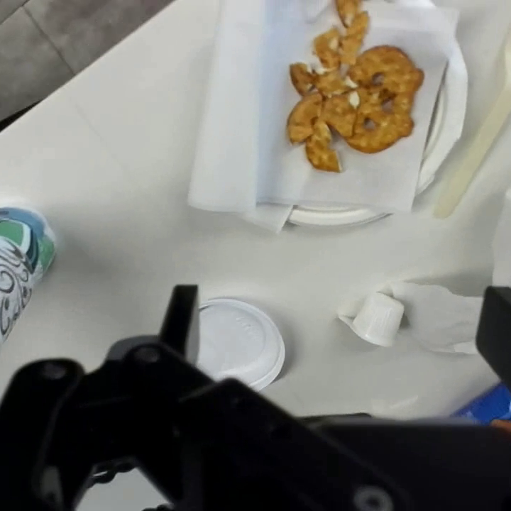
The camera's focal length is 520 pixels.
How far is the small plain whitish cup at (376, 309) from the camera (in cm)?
37.7
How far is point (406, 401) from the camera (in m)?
0.433
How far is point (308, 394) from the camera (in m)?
0.440
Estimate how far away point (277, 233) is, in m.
0.370
